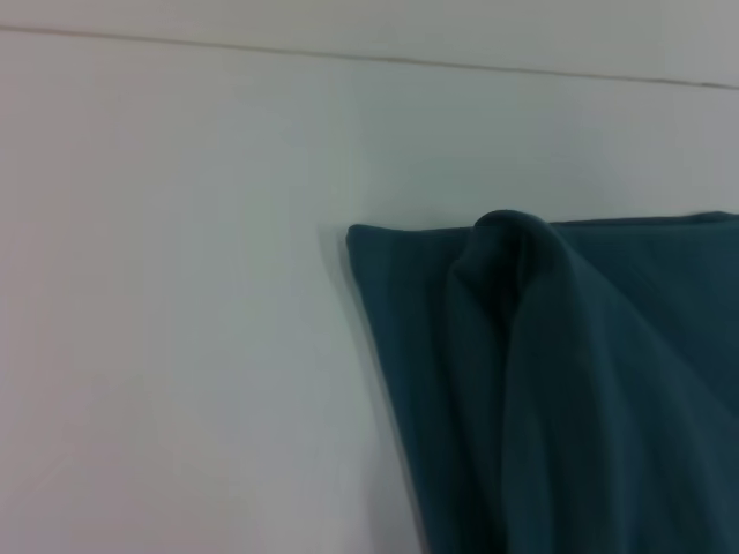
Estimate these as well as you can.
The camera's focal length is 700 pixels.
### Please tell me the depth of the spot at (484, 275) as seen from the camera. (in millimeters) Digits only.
249

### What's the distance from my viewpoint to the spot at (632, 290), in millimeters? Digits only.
277

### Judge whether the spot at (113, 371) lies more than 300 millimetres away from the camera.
No

